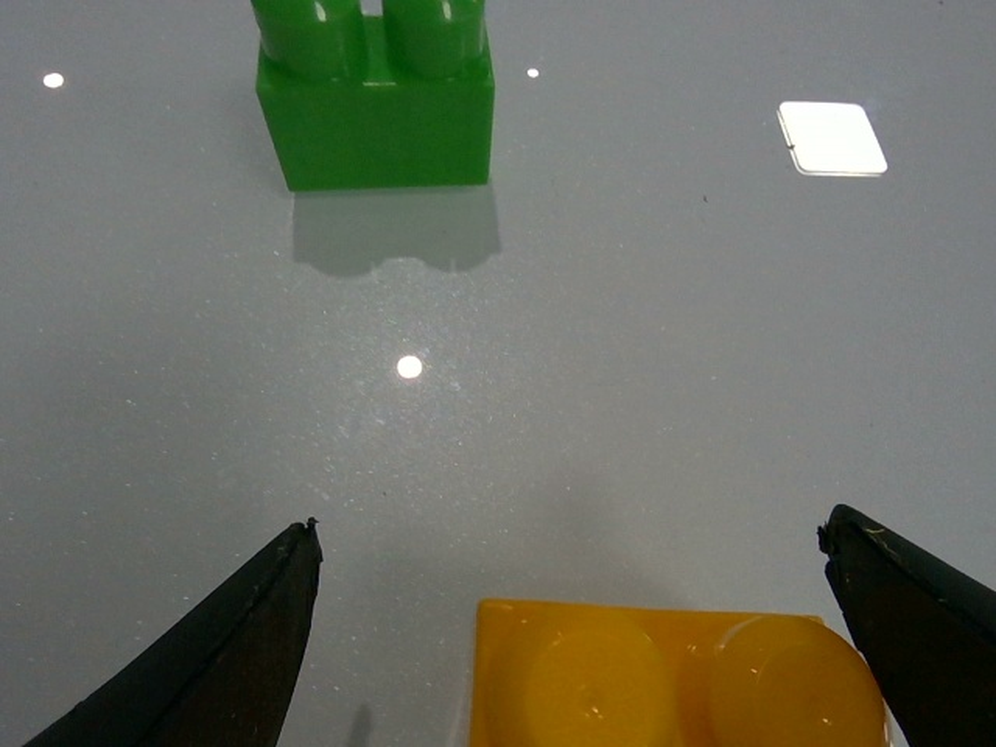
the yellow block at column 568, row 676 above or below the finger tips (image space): below
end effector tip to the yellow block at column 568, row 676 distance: 1.0in
